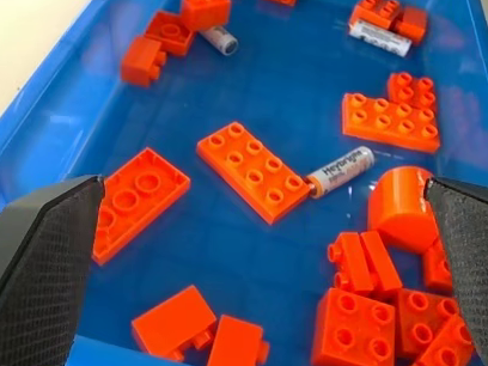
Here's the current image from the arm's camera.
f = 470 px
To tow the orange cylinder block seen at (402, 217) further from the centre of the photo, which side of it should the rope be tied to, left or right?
right
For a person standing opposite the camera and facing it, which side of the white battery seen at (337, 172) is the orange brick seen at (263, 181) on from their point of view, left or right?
right
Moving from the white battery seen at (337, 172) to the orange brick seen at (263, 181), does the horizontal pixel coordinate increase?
no
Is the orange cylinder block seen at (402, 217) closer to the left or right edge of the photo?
right
